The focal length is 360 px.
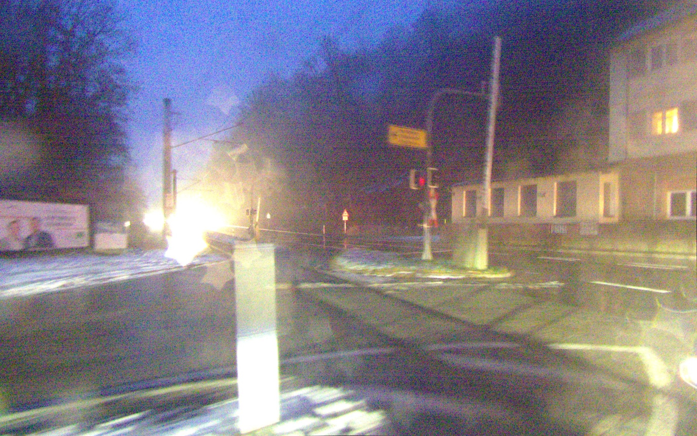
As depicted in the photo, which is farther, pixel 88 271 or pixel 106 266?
pixel 106 266

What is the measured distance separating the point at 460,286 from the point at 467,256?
2730 mm

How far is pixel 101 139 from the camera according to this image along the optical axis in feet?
75.8

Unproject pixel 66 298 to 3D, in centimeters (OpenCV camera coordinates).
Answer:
(-1099, 290, 1380)

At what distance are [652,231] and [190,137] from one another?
21.7m

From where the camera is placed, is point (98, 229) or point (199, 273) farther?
point (98, 229)

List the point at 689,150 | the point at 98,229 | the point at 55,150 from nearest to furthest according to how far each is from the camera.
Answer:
1. the point at 98,229
2. the point at 689,150
3. the point at 55,150

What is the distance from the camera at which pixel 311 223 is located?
174 ft

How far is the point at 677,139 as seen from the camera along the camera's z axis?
53.6 ft

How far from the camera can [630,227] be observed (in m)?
15.7

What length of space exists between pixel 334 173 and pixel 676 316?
3453 cm

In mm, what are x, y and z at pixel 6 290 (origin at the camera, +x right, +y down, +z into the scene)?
(-7240, 1403, 7514)

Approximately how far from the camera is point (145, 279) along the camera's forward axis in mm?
8796

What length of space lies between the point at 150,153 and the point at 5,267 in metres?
8.56

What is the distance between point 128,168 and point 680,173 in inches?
2506

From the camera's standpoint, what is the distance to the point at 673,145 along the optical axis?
16.5 metres

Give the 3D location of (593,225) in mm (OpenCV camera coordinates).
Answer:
(11614, 234, 17123)

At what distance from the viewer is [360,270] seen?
34.0 feet

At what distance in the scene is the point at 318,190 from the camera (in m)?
55.6

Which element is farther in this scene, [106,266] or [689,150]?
[689,150]

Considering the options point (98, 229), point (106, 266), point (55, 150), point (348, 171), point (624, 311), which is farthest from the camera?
point (348, 171)

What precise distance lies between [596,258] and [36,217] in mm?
23316

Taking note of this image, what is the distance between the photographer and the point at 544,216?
67.2ft
